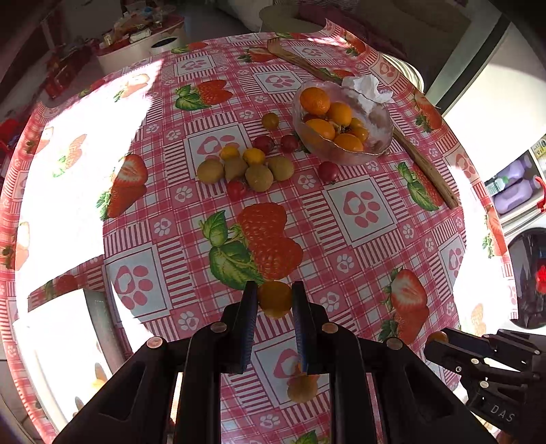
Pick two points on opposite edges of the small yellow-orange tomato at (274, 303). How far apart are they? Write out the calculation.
True span ~ 2.3 cm
Endpoints: (274, 280), (274, 319)
Span in pixels = 319 - 280 = 39 px
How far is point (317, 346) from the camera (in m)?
0.072
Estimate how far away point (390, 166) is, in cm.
24.4
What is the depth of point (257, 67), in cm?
28.9
